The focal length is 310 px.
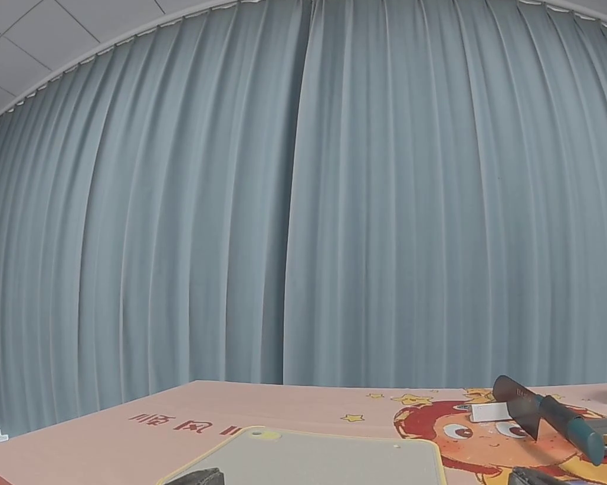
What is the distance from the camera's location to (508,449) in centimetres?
23.6

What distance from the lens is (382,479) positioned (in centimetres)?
21.2

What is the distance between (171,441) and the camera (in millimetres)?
312

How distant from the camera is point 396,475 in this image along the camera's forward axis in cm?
21.7

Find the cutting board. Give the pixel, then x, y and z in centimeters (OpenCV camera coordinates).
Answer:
[337,484], at (2.4, 20.9, 21.0)

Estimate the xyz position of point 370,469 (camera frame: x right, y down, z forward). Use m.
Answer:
(0.059, 0.216, 0.234)

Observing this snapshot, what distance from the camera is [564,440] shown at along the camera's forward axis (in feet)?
0.749

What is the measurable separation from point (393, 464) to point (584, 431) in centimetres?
19.6

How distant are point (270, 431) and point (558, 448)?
1.198 ft

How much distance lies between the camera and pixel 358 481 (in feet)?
0.698

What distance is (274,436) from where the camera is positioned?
333 mm

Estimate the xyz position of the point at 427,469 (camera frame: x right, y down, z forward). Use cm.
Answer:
(11.6, 21.4, 22.1)

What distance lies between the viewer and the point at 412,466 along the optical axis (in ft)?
0.761
